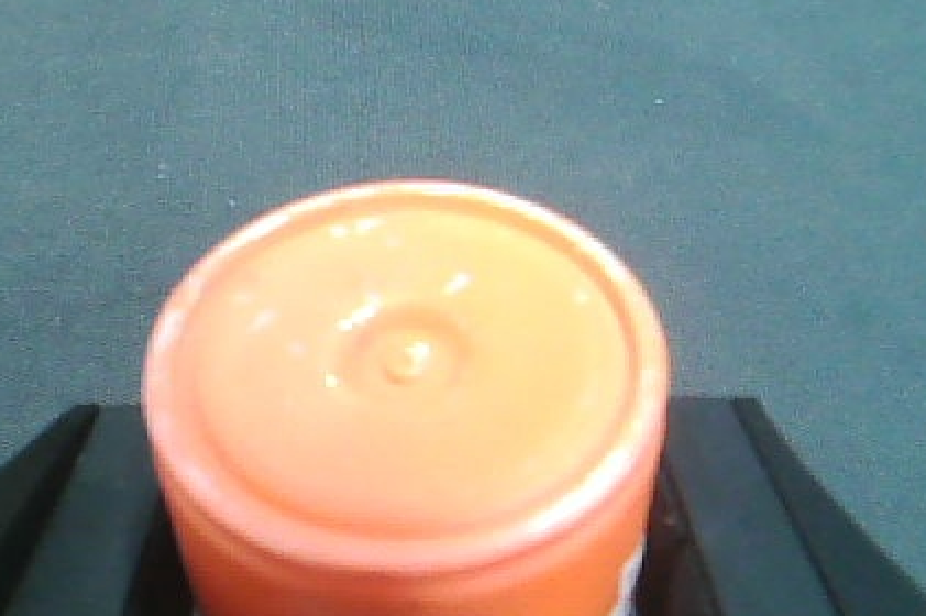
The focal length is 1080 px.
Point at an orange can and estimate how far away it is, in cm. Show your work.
Pixel: (410, 377)
Edges: (155, 459), (656, 459)
Size in pixels = 656 - 155 = 501 px
Physical size: about 3.9 cm
Depth = focal length * physical size / size in pixels = 1080 * 3.9 / 501 = 8.4 cm
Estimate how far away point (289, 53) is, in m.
0.541
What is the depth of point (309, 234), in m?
0.100
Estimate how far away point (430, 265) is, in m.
0.097
